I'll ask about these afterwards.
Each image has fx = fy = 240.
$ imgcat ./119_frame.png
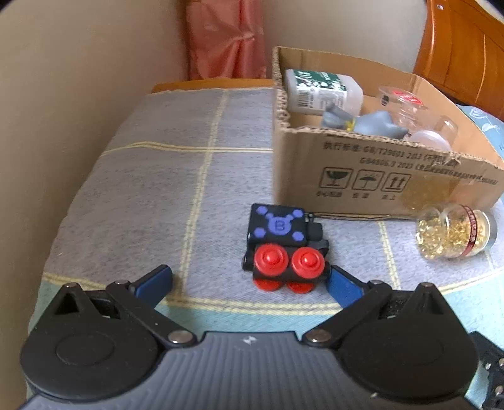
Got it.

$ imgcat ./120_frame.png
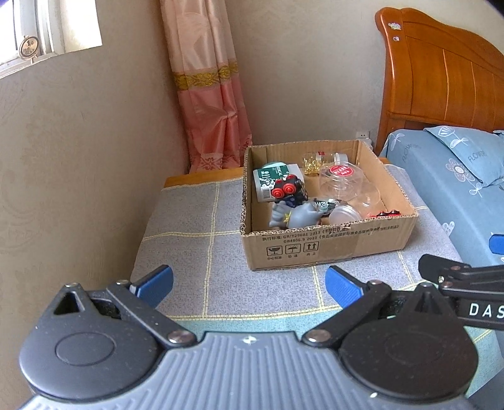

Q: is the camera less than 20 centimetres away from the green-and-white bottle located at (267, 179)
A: no
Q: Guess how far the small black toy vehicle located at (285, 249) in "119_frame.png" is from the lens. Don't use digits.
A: thirteen centimetres
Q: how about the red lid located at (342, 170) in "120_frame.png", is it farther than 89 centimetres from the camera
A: no
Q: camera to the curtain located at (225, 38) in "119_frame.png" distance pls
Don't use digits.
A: fifty-four centimetres
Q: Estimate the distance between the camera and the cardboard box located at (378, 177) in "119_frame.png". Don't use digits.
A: fourteen centimetres
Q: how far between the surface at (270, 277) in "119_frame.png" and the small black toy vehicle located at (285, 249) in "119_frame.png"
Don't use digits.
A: two centimetres
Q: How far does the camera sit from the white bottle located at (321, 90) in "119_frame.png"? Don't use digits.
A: twenty-one centimetres
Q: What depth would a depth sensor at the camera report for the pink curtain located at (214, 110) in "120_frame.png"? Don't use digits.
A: seventy-six centimetres
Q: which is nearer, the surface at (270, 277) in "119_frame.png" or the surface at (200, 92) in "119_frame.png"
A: the surface at (270, 277) in "119_frame.png"
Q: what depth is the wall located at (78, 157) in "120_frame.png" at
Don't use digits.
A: thirty-one centimetres
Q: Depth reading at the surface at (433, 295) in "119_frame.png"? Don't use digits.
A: seven centimetres
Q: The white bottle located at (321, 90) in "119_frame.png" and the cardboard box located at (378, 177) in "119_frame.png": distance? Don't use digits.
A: thirteen centimetres
